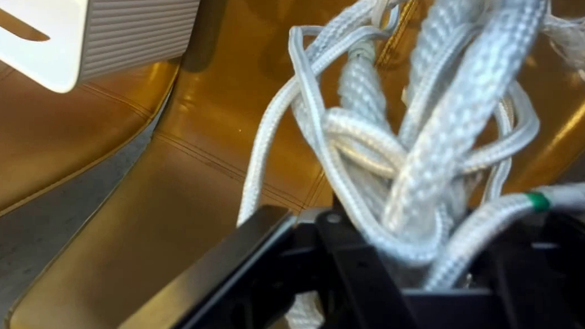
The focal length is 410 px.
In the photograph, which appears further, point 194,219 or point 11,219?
point 11,219

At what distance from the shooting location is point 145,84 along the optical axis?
1.624 ft

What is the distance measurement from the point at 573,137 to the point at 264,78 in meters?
0.33

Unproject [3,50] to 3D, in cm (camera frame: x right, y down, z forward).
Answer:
(-24.7, -9.8, 36.2)

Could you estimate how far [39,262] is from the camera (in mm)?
602

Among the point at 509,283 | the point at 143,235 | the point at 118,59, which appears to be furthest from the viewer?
the point at 143,235

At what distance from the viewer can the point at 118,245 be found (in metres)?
0.43

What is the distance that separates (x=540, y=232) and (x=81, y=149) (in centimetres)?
45.1

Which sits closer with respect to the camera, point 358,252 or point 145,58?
point 358,252

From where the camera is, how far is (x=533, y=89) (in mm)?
394

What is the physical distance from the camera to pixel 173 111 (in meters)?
0.51

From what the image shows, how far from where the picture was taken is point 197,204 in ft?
1.59

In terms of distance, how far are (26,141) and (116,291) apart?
189 millimetres

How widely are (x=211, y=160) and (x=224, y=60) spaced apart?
122 mm

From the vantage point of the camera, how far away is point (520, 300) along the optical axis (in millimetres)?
80

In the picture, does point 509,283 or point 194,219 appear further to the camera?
point 194,219

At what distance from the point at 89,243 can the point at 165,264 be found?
0.08 m

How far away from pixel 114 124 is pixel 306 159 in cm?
22.7

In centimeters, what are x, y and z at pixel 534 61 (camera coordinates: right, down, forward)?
(23.4, -9.9, 38.4)

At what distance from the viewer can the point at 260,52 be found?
0.46 metres

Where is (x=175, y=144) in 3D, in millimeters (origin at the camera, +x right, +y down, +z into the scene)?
(-144, -25, 513)

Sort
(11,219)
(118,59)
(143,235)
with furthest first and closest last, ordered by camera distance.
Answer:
1. (11,219)
2. (143,235)
3. (118,59)

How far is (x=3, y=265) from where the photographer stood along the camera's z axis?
580 millimetres
